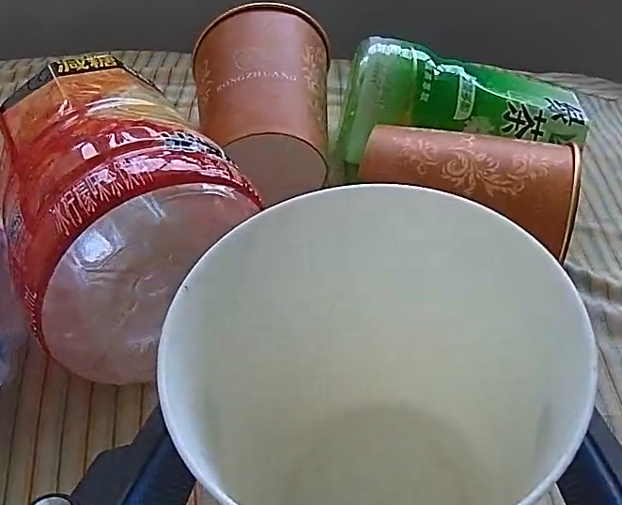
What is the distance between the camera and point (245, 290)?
115 millimetres

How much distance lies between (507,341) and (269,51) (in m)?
0.18

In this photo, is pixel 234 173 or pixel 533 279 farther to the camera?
pixel 234 173

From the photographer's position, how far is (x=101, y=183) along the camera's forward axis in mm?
142

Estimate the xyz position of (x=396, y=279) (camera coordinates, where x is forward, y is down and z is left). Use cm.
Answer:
(12.7, 0.6, -1.9)

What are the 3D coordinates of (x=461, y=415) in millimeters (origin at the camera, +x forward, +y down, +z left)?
(135, 40, -36)

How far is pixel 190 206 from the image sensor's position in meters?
0.15

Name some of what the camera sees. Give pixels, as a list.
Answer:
- white paper cup [380, 387]

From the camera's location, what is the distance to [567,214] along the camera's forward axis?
0.19 meters

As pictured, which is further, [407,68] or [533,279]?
[407,68]

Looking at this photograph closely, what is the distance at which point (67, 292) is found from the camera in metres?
0.14

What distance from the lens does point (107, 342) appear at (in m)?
0.16

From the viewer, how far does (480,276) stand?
116 millimetres

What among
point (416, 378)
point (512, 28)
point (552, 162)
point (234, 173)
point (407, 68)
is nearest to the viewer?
point (416, 378)

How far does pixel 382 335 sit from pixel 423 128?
140 mm

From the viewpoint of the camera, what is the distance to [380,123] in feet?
0.82

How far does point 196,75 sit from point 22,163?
0.401ft

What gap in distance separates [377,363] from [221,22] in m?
0.19
